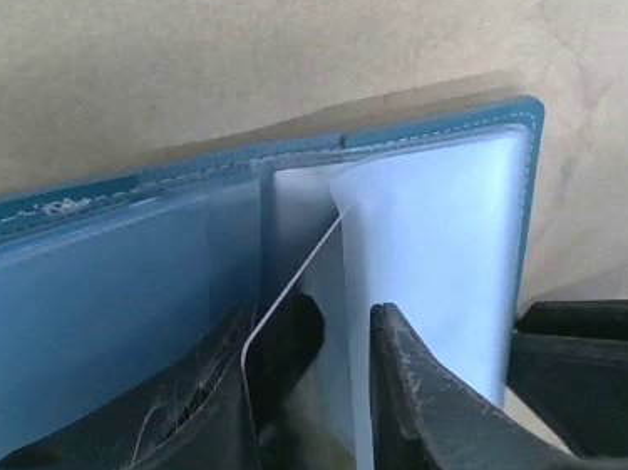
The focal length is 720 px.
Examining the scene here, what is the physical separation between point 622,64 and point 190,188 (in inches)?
5.30

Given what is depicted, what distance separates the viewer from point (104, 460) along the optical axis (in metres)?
0.072

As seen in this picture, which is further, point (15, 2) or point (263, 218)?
point (263, 218)

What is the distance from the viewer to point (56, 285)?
0.129 metres

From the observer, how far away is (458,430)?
82mm

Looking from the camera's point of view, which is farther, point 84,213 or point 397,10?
point 397,10

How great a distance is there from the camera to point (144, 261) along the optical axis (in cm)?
13.7

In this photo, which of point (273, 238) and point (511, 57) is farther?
point (511, 57)

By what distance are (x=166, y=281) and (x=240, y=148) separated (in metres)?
0.030

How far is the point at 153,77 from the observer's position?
12.8 centimetres

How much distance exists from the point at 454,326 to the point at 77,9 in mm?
116

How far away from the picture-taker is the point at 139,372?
0.146 metres

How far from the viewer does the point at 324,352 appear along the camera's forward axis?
0.154 meters

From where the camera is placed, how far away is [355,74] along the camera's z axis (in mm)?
151

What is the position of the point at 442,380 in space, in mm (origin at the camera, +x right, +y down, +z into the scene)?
(18, 20, 100)

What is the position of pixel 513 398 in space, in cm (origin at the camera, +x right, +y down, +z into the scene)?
(6.1, 5.0, 22.0)

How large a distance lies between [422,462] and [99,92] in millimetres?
84

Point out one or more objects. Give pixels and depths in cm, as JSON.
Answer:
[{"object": "dark glossy credit card", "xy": [320, 427], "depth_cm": 15.6}]
